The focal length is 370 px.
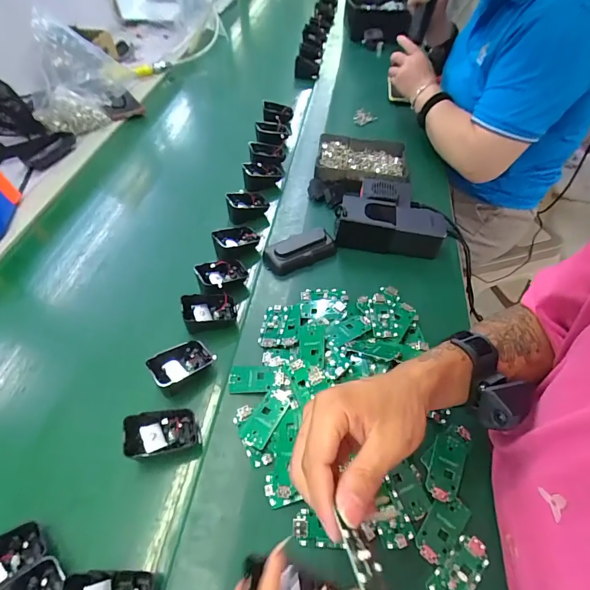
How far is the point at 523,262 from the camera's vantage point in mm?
935

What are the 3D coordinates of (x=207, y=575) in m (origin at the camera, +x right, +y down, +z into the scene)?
(-0.076, 0.242, 0.324)

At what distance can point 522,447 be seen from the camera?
31.1cm

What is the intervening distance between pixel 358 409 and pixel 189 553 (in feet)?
0.722

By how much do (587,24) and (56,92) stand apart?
946 millimetres

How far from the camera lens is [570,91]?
585 mm

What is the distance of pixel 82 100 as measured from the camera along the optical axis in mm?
794

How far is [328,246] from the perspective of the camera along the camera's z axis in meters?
0.565

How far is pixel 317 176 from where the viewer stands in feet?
2.123

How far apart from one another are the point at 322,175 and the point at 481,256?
47.0 centimetres

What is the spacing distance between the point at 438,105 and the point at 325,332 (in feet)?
1.731

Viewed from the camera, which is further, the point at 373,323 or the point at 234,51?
the point at 234,51

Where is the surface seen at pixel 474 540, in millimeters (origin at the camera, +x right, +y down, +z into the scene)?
(165, 225, 344)

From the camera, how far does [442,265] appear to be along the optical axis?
0.561 meters

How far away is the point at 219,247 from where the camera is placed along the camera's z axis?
1.806ft

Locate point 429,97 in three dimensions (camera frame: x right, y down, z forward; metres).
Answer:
(0.269, -0.395, 0.749)

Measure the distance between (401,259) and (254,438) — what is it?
13.54 inches

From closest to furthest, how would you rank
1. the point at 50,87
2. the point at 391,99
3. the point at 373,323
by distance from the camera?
1. the point at 373,323
2. the point at 50,87
3. the point at 391,99

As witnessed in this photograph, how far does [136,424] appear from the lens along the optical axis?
0.384 m

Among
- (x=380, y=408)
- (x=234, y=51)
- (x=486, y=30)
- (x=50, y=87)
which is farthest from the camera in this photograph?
(x=234, y=51)

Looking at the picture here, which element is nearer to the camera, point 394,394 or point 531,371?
point 394,394

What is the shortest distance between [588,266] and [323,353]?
26.2 centimetres

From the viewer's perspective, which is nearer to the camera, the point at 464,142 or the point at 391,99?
the point at 464,142
